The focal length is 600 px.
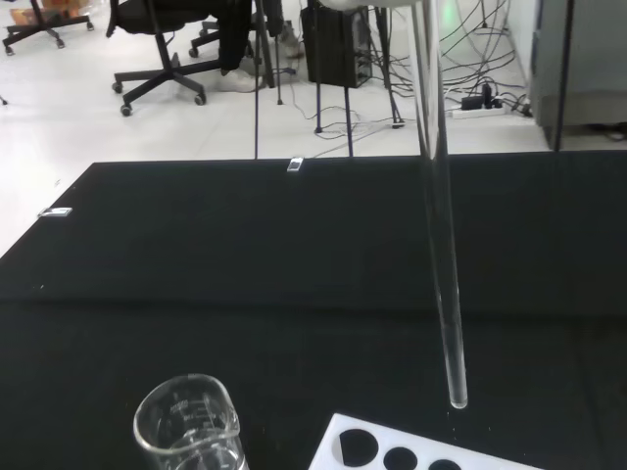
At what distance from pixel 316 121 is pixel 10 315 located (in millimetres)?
2129

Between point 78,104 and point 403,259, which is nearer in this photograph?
point 403,259

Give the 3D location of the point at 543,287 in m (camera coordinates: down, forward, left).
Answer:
(0.054, 0.625, -0.235)

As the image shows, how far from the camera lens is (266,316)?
2.079ft

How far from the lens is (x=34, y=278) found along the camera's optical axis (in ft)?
2.415

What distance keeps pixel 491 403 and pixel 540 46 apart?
81.81 inches

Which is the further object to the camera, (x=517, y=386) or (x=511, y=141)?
(x=511, y=141)

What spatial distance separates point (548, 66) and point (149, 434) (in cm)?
223.1

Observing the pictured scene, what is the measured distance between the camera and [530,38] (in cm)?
265.0

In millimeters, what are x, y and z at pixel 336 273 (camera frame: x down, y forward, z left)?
(43, 678, -23)

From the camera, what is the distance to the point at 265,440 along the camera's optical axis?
509 mm

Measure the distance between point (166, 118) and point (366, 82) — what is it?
1018 millimetres

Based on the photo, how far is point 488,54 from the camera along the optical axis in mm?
3122

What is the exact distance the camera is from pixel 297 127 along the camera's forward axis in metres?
2.678

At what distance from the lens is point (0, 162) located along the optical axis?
2.703m

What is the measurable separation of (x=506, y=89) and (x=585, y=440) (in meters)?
2.525

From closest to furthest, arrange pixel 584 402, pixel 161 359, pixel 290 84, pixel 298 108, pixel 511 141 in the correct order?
pixel 584 402
pixel 161 359
pixel 511 141
pixel 298 108
pixel 290 84

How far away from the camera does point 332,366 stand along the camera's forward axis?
567mm

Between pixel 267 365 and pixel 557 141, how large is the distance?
1.848m

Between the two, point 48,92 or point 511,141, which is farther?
point 48,92

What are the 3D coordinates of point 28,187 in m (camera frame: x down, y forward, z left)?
(-0.200, 2.484, 1.181)

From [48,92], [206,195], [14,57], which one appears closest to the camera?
[206,195]

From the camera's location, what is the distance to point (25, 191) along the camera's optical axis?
2456 millimetres
